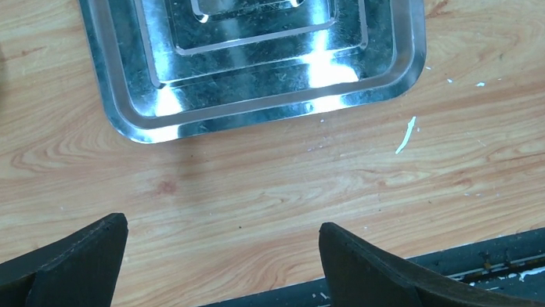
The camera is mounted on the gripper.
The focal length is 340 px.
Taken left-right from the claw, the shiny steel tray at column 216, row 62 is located 0.8 centimeters left.
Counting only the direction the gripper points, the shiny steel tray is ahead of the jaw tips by 16.9 centimeters.
